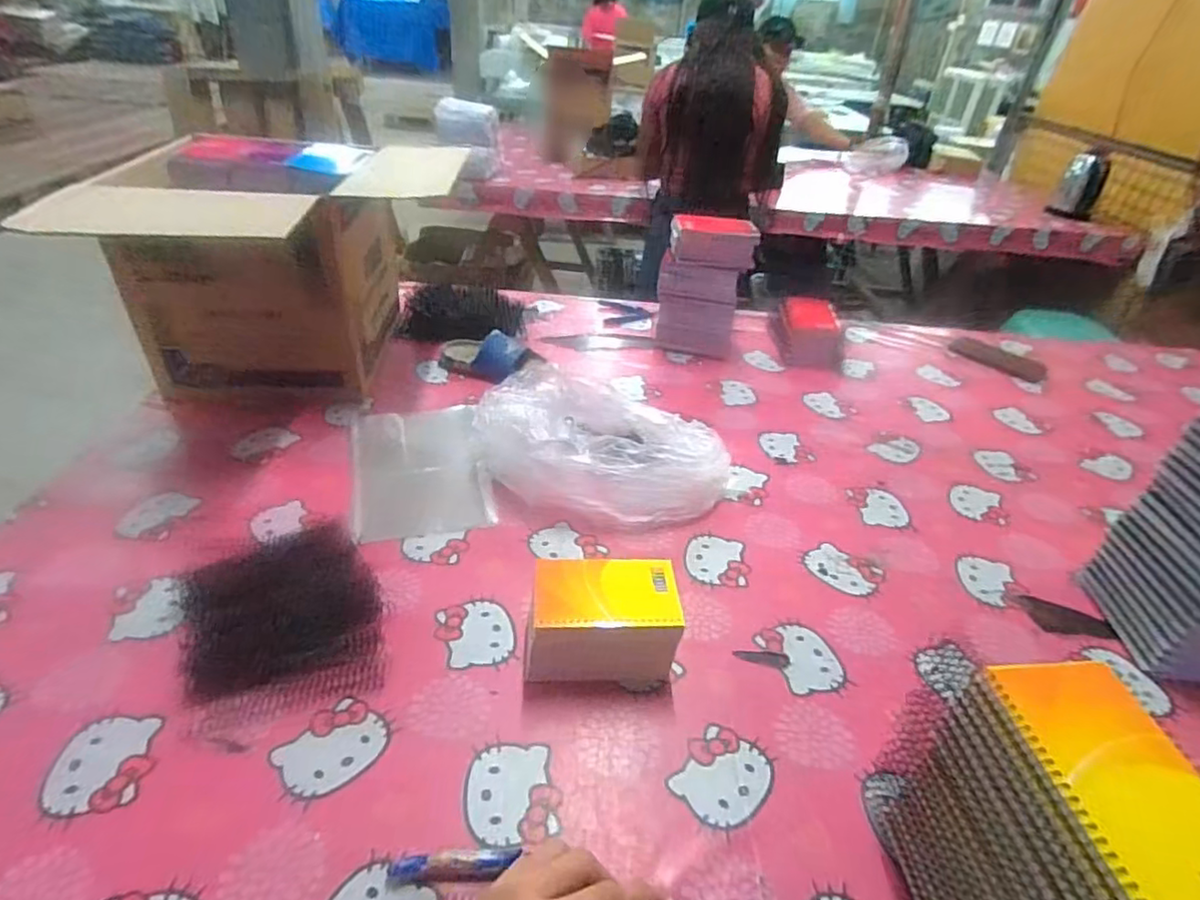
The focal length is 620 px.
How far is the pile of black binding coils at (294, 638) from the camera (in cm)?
60.6
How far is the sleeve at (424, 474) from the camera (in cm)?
81.2
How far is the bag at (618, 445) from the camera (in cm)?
78.4
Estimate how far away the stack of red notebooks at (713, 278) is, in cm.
110.4
